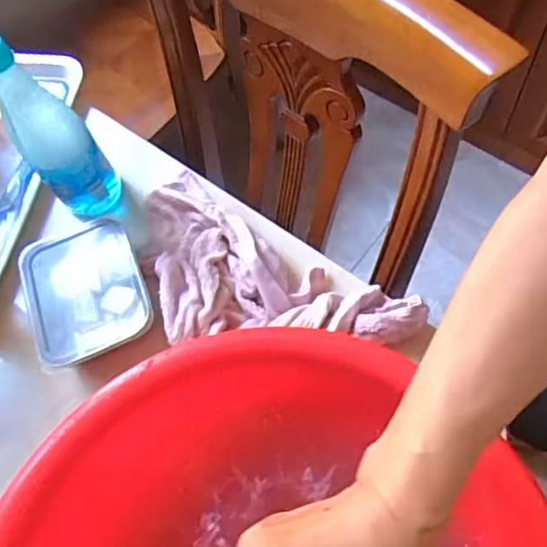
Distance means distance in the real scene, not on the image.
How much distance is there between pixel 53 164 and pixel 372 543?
1.441 ft

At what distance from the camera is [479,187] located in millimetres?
1509

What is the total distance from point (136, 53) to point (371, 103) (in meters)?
0.66

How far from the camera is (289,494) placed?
1.542ft

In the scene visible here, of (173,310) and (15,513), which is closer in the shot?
(15,513)

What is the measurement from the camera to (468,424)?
0.29 metres

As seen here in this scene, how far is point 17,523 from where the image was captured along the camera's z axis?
413 millimetres

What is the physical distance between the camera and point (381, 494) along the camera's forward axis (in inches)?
12.08

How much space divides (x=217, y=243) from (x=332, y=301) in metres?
0.14

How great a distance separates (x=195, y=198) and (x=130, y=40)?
817 mm

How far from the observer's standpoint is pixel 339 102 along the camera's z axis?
0.56 meters

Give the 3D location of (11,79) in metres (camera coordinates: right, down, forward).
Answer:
(-0.216, -0.161, 0.471)

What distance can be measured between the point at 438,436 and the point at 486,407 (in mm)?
29

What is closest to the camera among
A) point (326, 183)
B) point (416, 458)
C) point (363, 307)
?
point (416, 458)

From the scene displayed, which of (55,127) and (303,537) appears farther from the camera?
(55,127)

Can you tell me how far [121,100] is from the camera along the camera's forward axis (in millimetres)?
1219

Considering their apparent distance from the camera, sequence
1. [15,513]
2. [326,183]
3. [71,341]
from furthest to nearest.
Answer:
1. [326,183]
2. [71,341]
3. [15,513]

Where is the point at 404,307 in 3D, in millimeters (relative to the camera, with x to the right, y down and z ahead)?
(119, 30, 516)

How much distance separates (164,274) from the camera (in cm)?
55.2

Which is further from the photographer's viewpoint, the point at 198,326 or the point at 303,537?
the point at 198,326

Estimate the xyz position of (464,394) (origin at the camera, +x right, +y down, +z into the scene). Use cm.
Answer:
(9.8, 6.1, 29.3)

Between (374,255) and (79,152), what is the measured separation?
1.07 m

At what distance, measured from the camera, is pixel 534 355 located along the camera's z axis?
0.950ft
